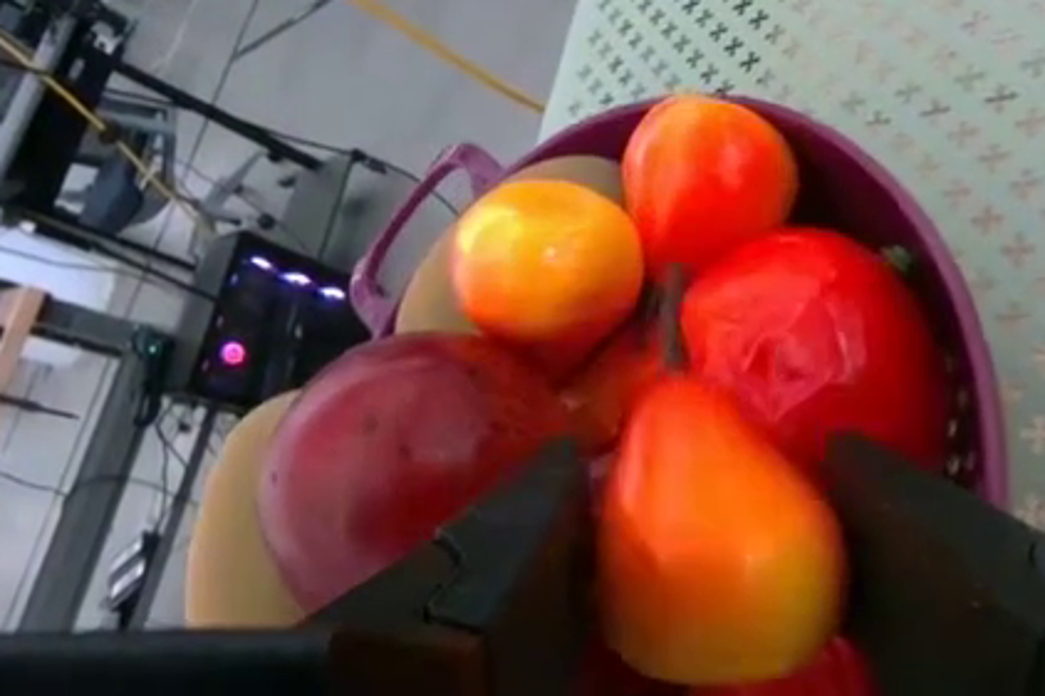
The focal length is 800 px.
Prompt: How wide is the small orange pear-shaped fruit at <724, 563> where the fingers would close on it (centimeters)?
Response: 2.7

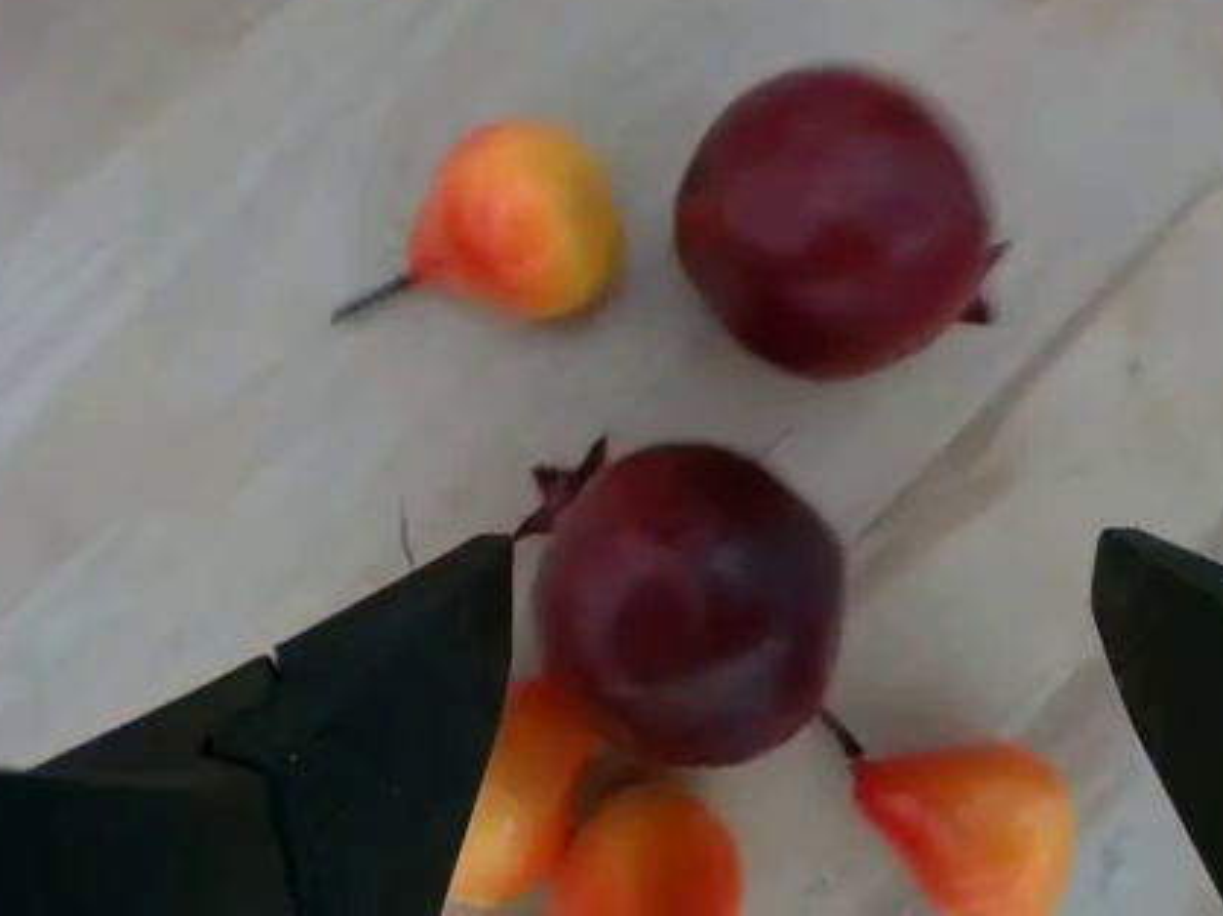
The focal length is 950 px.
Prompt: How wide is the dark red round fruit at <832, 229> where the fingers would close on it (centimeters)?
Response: 4.3

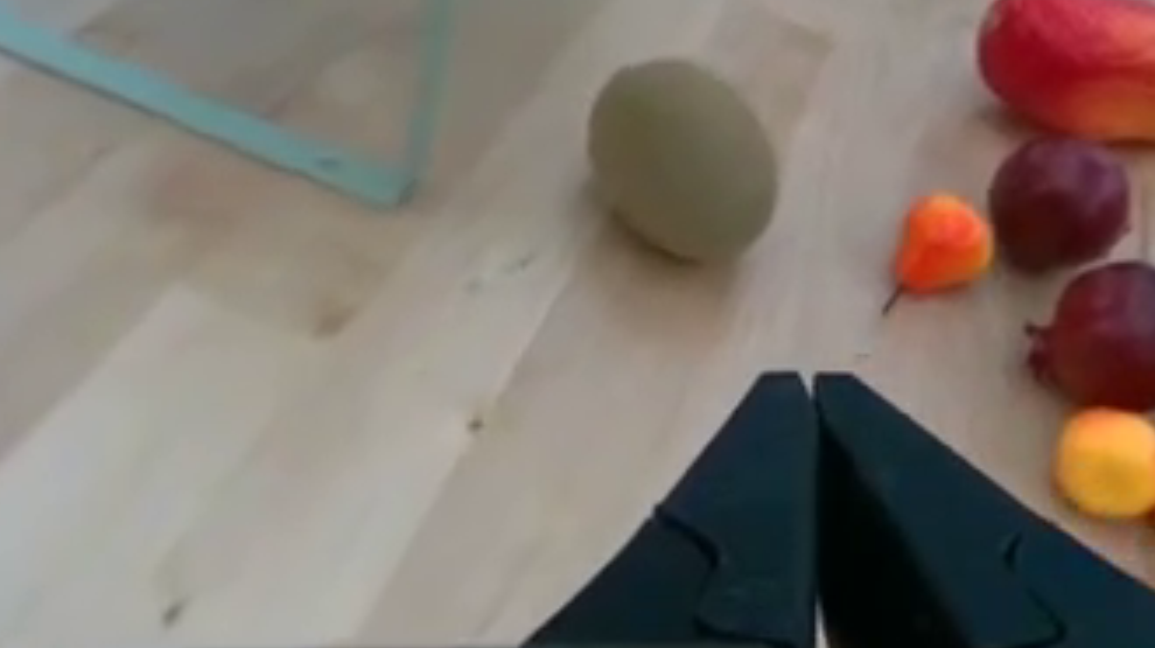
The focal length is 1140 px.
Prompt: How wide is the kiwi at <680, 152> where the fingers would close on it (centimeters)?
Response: 5.7

